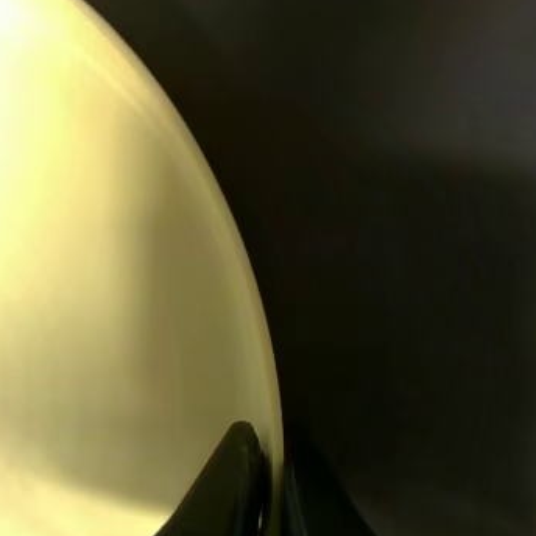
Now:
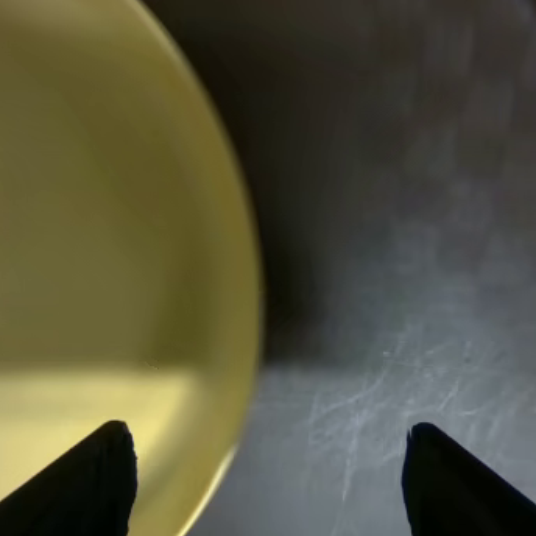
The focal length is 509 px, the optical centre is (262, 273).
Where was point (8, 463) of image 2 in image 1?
out of view
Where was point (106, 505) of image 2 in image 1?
on the gripper
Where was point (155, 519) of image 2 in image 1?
out of view
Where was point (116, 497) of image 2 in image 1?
on the gripper
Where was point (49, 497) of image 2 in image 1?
on the gripper
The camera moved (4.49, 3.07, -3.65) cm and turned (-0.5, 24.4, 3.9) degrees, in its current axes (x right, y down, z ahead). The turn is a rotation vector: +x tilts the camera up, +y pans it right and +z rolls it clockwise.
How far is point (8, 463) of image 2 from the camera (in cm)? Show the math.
Same point in image 1: out of view, so can't triangulate
Estimated depth ≈ 13.5 cm
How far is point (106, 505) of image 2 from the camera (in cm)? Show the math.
Same point in image 1: it moves with the camera, so can't triangulate
Estimated depth ≈ 8.9 cm
